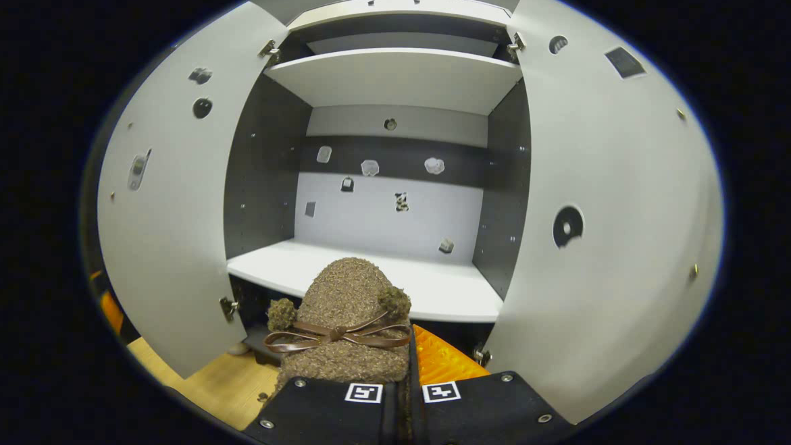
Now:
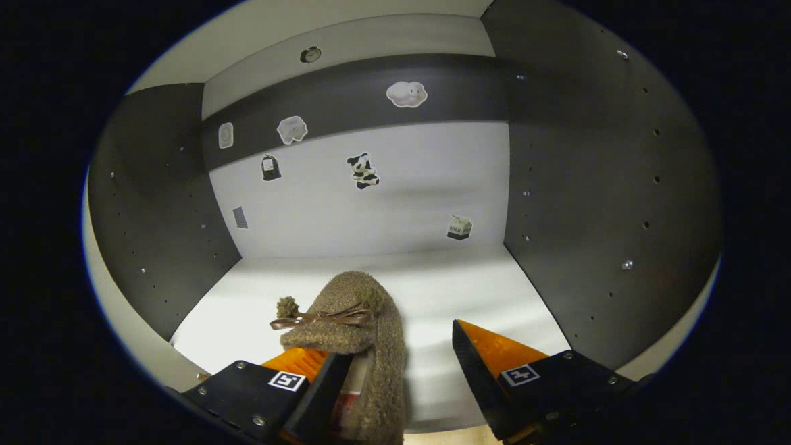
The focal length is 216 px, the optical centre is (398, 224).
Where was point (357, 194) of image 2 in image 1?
[394, 213]
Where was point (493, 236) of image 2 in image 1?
[466, 254]
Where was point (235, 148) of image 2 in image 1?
[327, 164]
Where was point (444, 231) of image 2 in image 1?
[437, 246]
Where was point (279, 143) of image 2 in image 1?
[359, 173]
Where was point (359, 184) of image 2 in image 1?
[397, 208]
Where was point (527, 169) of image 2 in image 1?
[487, 213]
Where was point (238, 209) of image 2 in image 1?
[311, 203]
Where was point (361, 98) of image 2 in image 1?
[411, 161]
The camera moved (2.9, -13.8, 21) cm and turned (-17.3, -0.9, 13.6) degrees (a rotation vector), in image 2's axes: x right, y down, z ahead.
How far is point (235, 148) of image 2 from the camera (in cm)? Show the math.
Same point in image 1: (327, 164)
Lens distortion: too large to triangulate
Depth by eye: about 25.2 cm
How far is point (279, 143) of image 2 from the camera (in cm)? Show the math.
Same point in image 1: (359, 173)
Lens distortion: too large to triangulate
Depth by eye: about 25.7 cm
